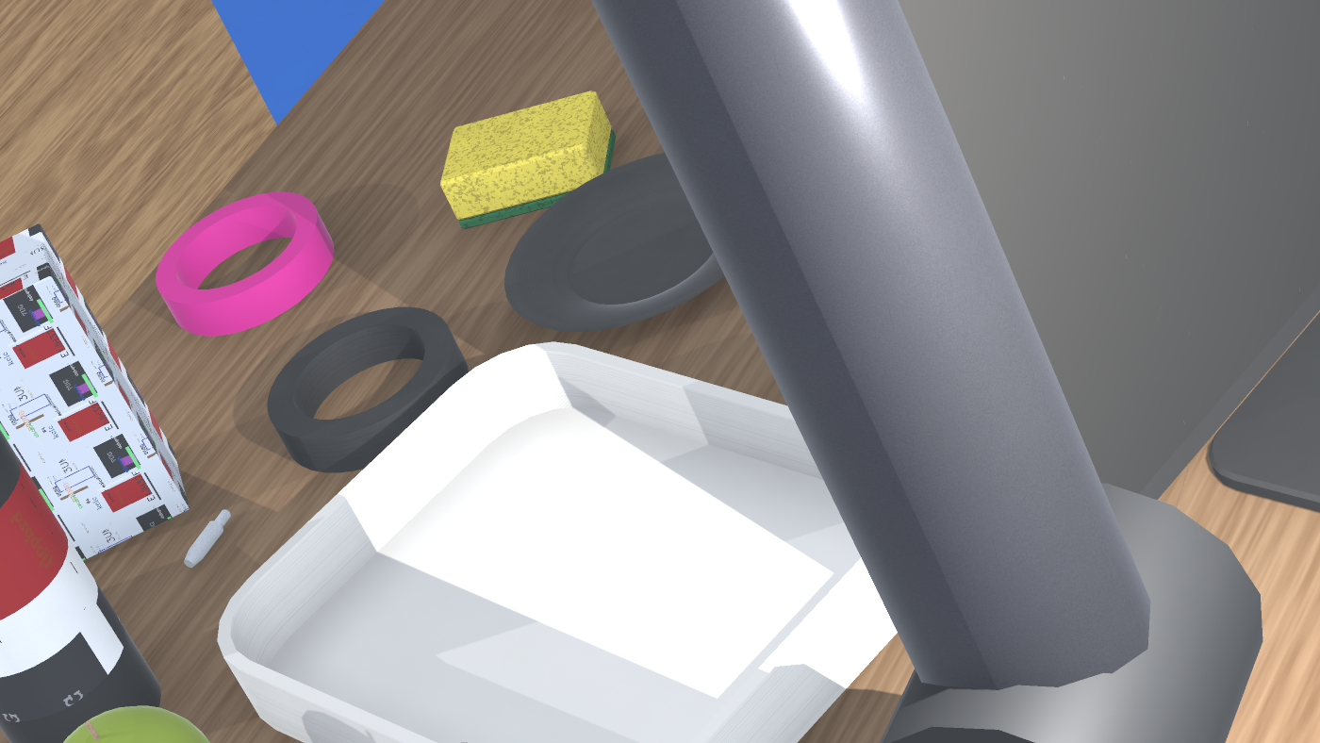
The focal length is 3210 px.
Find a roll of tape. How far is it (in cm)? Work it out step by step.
Location: (256, 288)
Opposite edges: (167, 305), (323, 222)
Size in the image = sqrt((323 - 167)**2 + (305 - 222)**2) = 177 px
True size ~ 10.0 cm
Depth = focal length * true size / size in the image = 3210 * 10.0 / 177 = 181.4 cm
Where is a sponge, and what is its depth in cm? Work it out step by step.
Location: (526, 158)
Opposite edges: (440, 183), (615, 136)
Size in the image = sqrt((615 - 440)**2 + (183 - 136)**2) = 181 px
True size ~ 10.3 cm
Depth = focal length * true size / size in the image = 3210 * 10.3 / 181 = 182.7 cm
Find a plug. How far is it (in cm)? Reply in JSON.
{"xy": [206, 539], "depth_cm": 165.5}
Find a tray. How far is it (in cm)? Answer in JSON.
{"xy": [566, 572], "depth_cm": 153.1}
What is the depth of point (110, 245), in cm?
339.7
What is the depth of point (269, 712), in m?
1.51
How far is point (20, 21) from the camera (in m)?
3.28
